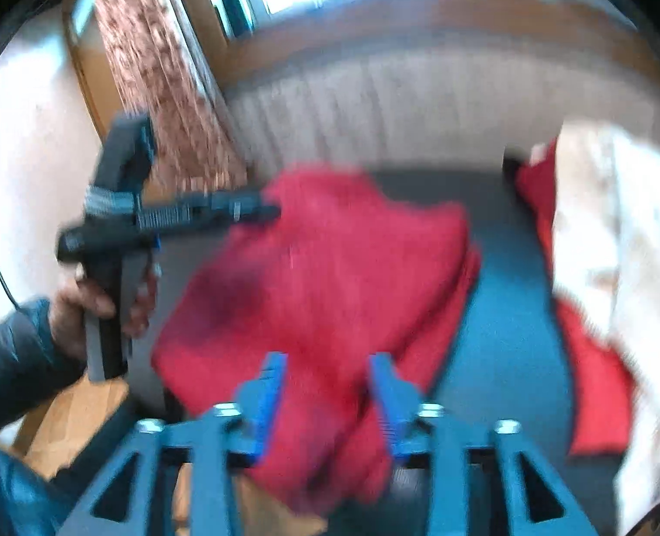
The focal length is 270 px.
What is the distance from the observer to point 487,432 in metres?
0.060

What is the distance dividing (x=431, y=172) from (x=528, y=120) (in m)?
0.289

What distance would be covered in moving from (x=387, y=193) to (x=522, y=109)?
0.392 metres

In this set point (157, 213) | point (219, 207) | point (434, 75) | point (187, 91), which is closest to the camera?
point (157, 213)

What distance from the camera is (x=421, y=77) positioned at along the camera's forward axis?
0.460 meters

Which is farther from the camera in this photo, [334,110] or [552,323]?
[334,110]

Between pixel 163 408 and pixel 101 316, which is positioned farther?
pixel 163 408

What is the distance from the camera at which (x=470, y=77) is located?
1.331 ft

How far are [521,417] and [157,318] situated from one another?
1.537 feet

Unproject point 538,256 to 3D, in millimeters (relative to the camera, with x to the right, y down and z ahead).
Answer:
(251, -19, 249)

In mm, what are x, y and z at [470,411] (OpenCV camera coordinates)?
(107, 107, 160)

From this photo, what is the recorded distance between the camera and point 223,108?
0.644 m

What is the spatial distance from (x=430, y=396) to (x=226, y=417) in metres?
0.166

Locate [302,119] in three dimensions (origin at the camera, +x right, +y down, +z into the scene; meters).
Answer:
(-0.076, -0.422, 0.667)

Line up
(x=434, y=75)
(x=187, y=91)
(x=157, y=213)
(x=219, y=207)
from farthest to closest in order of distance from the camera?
(x=187, y=91)
(x=434, y=75)
(x=219, y=207)
(x=157, y=213)

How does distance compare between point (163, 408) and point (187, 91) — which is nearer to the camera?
point (163, 408)

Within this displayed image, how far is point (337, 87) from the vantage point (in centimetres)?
56.2

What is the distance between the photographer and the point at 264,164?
2.751 feet

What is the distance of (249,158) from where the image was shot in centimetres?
80.8

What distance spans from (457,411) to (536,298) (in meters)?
0.147

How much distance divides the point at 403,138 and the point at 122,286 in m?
0.643

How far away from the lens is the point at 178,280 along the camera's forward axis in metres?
0.411

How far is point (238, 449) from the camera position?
60 millimetres
